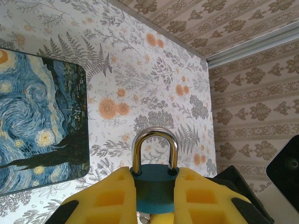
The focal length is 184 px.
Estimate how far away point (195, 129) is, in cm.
65.2
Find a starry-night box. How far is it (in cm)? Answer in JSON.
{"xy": [32, 121], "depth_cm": 23.2}
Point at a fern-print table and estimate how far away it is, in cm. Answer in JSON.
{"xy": [154, 70], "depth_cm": 54.0}
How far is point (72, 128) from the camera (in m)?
0.266
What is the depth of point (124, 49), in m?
0.466
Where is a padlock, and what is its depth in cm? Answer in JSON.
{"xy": [154, 191], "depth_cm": 8.4}
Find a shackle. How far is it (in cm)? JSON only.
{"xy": [136, 154], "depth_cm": 8.8}
